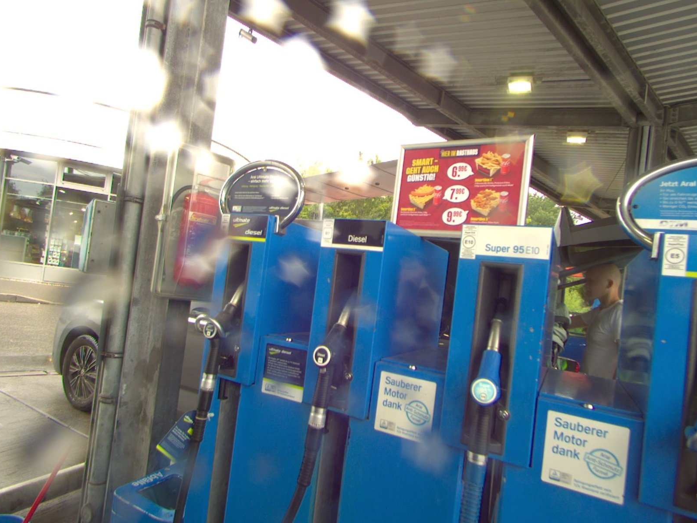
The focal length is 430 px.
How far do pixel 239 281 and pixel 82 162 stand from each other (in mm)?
13444

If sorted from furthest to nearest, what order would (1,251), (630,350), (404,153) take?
(1,251)
(630,350)
(404,153)

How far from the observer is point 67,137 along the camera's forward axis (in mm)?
12404

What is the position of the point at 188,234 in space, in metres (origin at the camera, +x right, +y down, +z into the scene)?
(-0.66, -0.11, 1.74)

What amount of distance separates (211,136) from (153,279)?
686 millimetres

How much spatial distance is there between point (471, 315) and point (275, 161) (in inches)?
53.6

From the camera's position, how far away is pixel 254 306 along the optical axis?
2.80 metres

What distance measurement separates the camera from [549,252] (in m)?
1.38

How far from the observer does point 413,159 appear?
1.31m

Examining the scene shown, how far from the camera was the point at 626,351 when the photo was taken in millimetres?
1384

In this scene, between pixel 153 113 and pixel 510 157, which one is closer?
pixel 510 157

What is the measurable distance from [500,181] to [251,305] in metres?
1.95

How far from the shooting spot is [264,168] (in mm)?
1337

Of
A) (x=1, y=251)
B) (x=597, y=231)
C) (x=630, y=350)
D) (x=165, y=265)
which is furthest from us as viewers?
(x=1, y=251)

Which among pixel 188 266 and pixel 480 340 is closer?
pixel 188 266

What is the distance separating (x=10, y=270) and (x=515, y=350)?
14992 millimetres

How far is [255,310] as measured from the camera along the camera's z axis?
2873 millimetres

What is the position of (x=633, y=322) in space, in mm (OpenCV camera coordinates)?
(839, 176, 1318)

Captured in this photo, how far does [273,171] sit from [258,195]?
4.8 inches

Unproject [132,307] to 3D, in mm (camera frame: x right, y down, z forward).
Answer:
(-1862, 375, 3587)

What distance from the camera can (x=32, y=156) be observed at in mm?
12575

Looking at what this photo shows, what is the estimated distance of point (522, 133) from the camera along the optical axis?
1.30 m

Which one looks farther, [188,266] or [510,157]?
[188,266]
